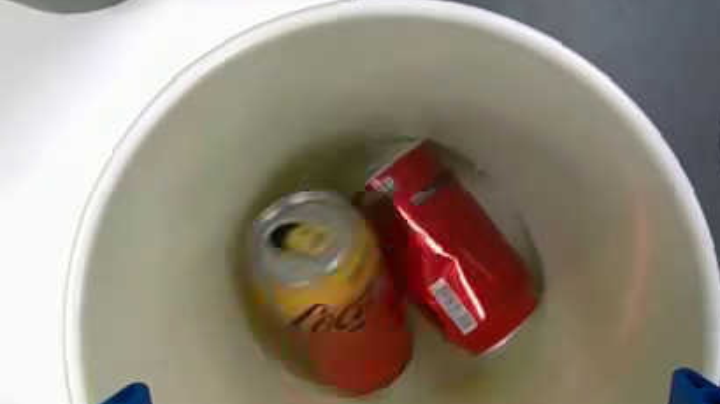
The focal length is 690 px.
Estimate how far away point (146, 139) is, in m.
0.223
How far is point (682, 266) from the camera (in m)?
0.230
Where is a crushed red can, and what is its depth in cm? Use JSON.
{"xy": [446, 250], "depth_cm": 38.0}
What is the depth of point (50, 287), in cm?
45.0
